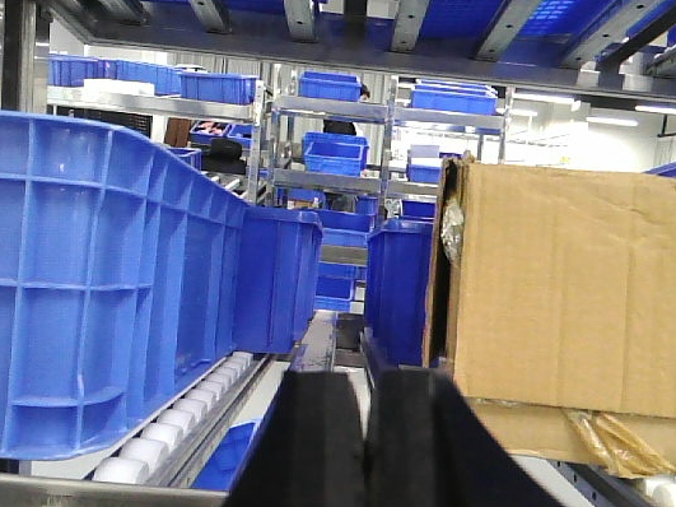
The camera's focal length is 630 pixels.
[request] Can you tell if the point at (x=397, y=228) is closer to the camera than the point at (x=537, y=36)? (yes/no)
[reply] yes
[request] please estimate depth for the point at (x=19, y=80)
Write numbers in words.
[reply] one thousand twenty millimetres
[request] Less than 2000 millimetres from the camera: is that where the point at (x=643, y=93) is? (yes/no)
[reply] yes
[request] The point at (x=290, y=433) — depth? Write numbers in words.
[reply] eighty-nine millimetres
[request] How much distance separates the camera from the point at (x=638, y=447)? Write numbers in words.
[reply] three hundred ninety-two millimetres
